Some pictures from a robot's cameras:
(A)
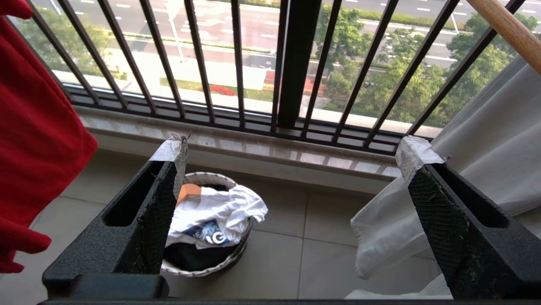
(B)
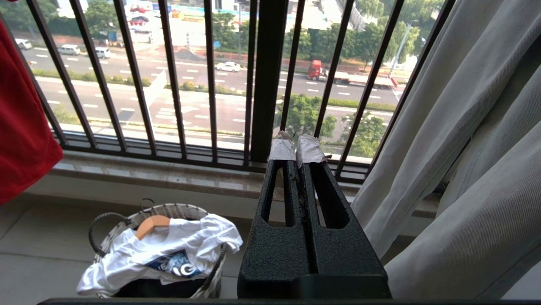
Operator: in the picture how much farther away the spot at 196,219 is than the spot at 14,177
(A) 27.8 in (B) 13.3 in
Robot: B
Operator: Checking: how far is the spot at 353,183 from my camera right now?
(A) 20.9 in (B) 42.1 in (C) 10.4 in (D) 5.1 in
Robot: B
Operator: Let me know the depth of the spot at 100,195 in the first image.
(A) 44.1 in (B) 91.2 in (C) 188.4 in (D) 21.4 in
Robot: A
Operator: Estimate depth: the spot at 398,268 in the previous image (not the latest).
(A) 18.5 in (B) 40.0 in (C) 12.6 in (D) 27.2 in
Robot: B
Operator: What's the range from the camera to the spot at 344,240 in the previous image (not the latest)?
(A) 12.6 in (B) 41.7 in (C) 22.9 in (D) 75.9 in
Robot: B
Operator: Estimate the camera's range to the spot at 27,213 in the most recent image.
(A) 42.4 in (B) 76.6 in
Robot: A
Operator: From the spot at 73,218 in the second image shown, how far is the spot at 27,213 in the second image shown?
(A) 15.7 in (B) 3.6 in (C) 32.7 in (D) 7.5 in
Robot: D
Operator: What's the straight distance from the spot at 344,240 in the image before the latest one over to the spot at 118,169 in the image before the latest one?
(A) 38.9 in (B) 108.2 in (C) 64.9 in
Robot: A
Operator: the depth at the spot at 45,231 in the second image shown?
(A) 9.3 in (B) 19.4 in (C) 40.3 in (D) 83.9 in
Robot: C
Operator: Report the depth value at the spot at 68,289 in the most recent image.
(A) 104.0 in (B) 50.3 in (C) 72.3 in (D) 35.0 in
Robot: D
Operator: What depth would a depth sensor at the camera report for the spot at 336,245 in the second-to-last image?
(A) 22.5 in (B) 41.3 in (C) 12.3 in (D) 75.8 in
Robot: B
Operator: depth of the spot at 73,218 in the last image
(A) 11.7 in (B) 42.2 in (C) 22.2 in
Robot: B
